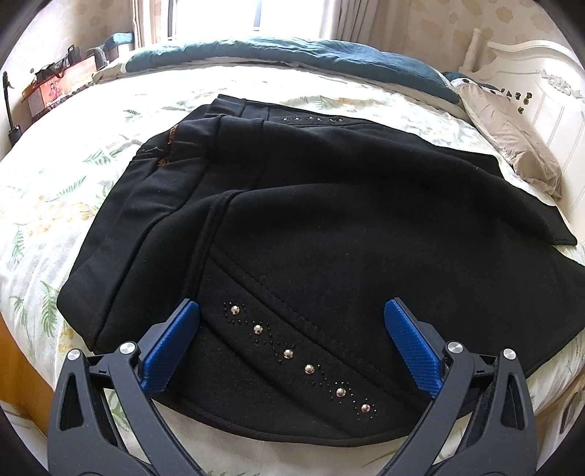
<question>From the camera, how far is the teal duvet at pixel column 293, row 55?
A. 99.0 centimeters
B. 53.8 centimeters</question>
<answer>B</answer>
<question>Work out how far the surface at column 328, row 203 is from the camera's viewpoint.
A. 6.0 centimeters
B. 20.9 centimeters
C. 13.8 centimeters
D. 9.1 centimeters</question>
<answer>C</answer>
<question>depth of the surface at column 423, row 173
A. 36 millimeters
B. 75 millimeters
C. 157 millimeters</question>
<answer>C</answer>
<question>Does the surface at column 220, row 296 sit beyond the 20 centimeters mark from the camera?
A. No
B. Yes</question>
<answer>A</answer>
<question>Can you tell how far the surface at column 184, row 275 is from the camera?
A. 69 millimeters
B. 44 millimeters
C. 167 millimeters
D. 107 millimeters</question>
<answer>D</answer>
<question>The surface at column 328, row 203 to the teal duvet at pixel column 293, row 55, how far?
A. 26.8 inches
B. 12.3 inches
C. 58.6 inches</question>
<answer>A</answer>
